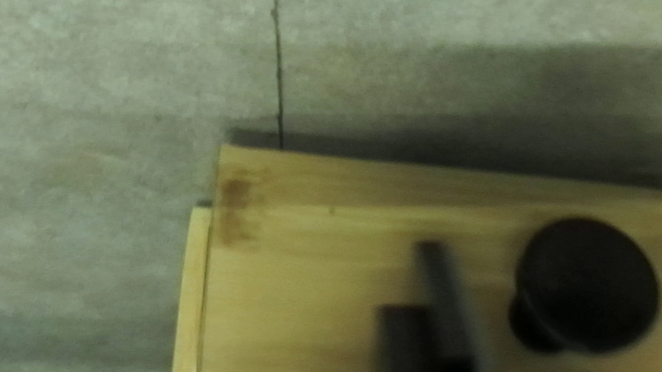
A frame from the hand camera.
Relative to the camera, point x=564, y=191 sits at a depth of 20.3 cm.
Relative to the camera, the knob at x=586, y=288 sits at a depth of 17.1 cm.
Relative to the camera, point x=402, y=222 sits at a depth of 19.0 cm.
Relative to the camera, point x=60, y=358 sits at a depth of 38.8 cm.
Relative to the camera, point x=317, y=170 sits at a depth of 19.4 cm.
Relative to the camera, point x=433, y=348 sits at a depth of 12.7 cm.
